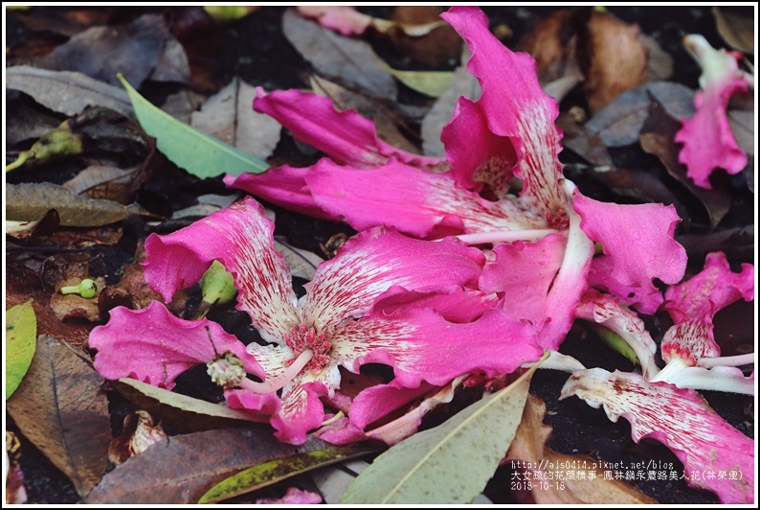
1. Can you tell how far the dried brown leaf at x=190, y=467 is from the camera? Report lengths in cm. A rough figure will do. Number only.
32
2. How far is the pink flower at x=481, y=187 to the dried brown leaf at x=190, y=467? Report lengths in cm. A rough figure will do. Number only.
12
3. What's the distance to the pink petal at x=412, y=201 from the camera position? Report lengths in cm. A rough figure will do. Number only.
37
